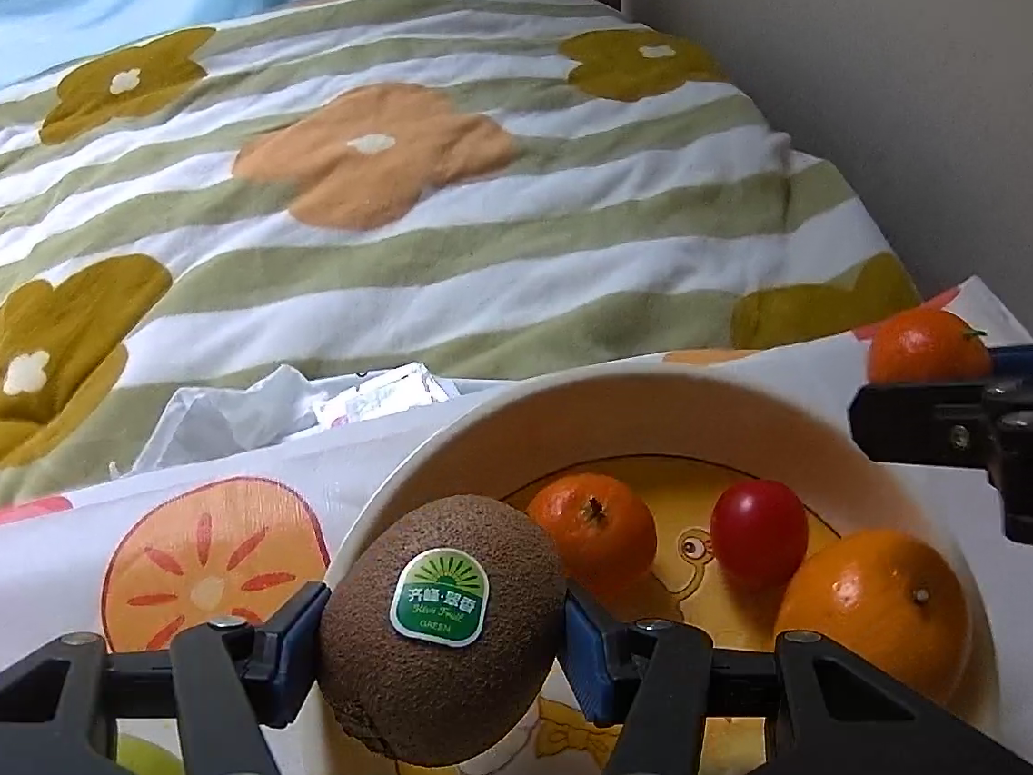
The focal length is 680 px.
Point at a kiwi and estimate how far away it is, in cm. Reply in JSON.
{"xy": [416, 700], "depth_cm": 11.6}
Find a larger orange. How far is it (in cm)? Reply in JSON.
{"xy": [880, 593], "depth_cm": 14.3}
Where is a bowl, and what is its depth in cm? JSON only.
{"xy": [679, 433], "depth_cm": 21.6}
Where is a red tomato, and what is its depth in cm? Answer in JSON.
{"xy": [759, 520], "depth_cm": 18.4}
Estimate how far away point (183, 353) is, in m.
0.498
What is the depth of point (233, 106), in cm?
74.2
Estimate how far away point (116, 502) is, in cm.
23.5
